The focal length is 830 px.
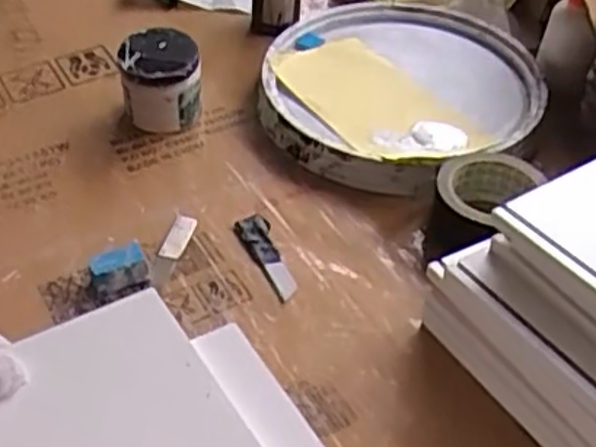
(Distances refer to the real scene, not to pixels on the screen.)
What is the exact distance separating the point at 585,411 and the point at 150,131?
0.472 meters

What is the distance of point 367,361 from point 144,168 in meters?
0.304

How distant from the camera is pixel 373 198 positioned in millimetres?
775

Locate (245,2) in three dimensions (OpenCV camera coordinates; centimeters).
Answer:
(-6.2, -26.3, 97.7)

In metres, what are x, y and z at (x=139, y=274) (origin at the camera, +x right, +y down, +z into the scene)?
(-0.133, 0.043, 0.686)

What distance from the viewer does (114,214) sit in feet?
2.482

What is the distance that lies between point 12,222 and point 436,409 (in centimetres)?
40.8

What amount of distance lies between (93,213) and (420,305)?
307 mm

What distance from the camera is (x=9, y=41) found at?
36.42 inches

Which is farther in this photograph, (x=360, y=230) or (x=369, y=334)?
(x=360, y=230)

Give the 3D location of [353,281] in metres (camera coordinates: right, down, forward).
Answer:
(0.046, 0.049, 0.707)

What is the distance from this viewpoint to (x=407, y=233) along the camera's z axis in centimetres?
76.5

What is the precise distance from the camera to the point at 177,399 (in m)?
0.505

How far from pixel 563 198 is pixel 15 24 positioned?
656 mm

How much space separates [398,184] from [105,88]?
33.8cm

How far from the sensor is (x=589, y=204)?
0.668m

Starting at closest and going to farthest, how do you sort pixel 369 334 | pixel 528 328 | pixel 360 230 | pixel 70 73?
pixel 528 328, pixel 369 334, pixel 360 230, pixel 70 73

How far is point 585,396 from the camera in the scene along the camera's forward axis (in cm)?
55.2

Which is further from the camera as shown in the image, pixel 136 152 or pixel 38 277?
pixel 136 152

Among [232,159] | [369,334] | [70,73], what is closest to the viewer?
[369,334]

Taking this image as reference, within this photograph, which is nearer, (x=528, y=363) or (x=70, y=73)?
(x=528, y=363)

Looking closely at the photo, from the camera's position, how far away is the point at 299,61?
875 millimetres

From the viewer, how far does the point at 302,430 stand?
50.6cm
